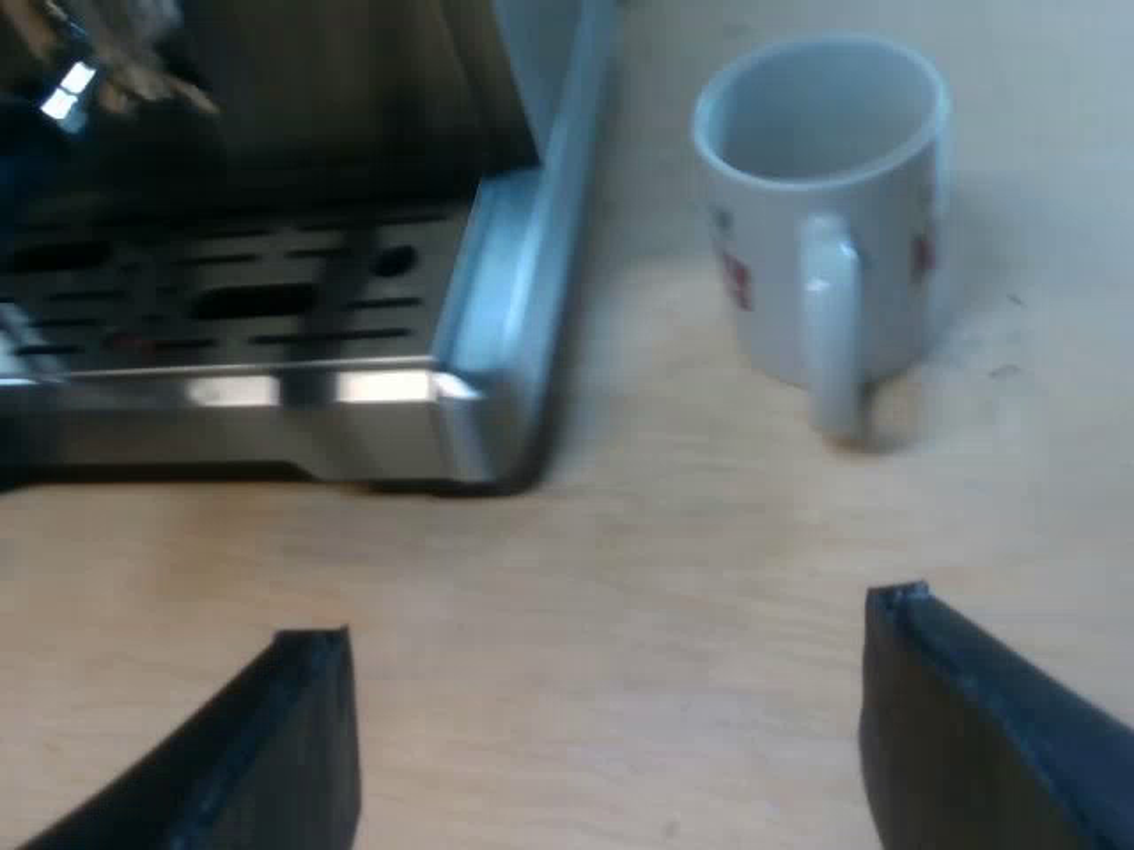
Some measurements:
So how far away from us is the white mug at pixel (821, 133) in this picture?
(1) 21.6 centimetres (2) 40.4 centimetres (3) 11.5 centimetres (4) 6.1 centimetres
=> (2) 40.4 centimetres
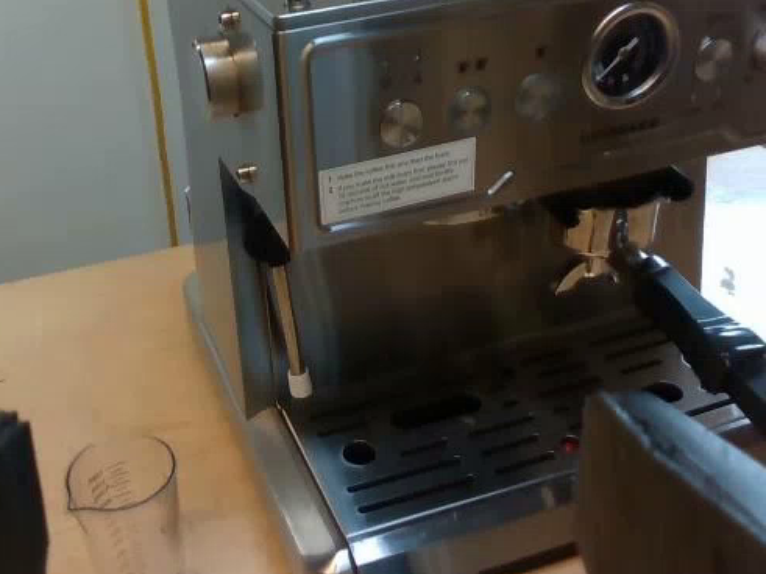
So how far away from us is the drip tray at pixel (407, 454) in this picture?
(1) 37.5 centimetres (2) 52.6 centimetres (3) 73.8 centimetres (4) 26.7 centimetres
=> (2) 52.6 centimetres
